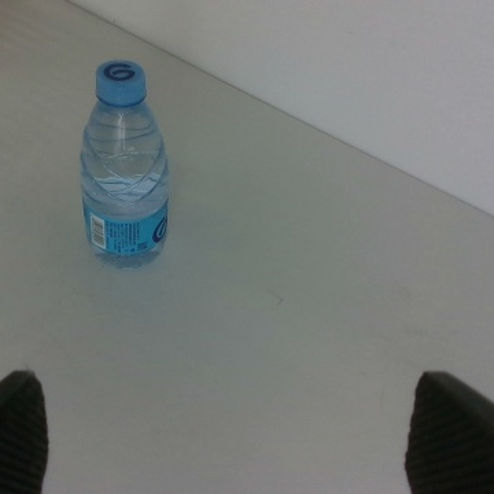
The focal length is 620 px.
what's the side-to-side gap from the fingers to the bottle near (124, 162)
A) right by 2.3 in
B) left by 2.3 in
B)
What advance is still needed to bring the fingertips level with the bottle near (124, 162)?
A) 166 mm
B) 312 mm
B)
